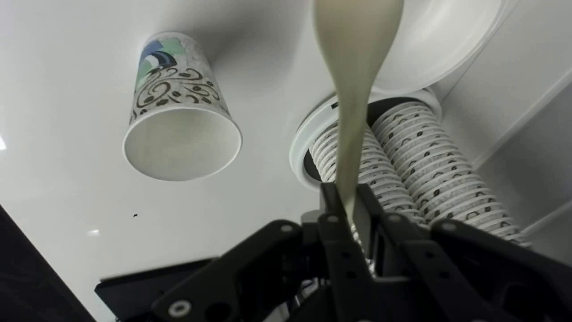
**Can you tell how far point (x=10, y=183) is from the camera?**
37.8 cm

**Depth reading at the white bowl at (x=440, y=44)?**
35.6 cm

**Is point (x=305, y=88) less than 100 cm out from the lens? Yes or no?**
Yes

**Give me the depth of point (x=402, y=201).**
35.6 cm

